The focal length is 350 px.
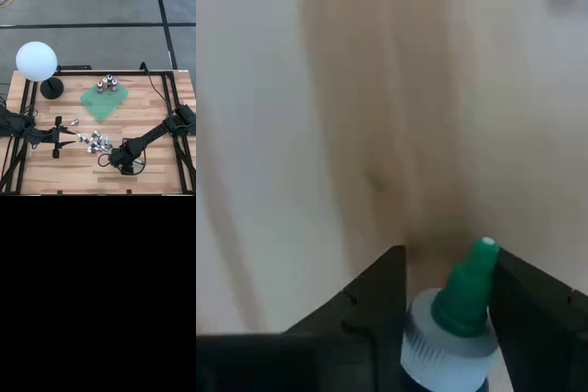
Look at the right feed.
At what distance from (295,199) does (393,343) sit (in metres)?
0.055

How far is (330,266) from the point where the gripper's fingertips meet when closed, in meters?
0.039

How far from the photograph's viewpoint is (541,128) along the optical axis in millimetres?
94

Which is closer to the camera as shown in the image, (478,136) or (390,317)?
(390,317)

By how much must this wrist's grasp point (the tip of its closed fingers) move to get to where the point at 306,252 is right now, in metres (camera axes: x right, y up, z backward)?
(-0.045, 0.000, -0.010)

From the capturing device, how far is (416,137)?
100 millimetres

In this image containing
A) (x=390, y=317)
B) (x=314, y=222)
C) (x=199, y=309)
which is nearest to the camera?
(x=390, y=317)

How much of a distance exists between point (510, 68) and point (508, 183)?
3.1 cm

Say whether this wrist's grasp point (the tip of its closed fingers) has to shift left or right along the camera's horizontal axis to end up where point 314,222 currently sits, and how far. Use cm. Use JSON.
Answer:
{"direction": "left", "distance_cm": 4.1}

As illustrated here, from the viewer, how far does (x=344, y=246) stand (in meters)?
0.115

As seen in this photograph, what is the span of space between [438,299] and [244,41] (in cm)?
8.8

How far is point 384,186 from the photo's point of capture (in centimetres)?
10.6

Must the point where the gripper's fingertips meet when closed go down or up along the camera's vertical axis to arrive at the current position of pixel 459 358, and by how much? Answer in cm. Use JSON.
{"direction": "down", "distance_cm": 2.1}

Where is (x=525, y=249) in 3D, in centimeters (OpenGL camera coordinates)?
(4.1, -1.7, -10.6)

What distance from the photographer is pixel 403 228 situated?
0.361 feet

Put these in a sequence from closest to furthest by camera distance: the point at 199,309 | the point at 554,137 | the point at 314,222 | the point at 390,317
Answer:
the point at 390,317 < the point at 554,137 < the point at 314,222 < the point at 199,309

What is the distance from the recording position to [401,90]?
96 millimetres

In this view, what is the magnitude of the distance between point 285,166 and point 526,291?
76 millimetres

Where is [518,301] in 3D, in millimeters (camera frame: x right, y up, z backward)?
(28, -23, -77)

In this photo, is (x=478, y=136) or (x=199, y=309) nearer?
(x=478, y=136)

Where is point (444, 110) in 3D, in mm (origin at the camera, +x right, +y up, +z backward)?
(14, 23, -96)

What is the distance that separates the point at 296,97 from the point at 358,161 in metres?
0.025

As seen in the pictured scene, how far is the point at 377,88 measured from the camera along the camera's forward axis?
9.7 cm

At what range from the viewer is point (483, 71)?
0.091 meters

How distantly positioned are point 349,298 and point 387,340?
0.011m

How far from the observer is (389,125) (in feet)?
0.327
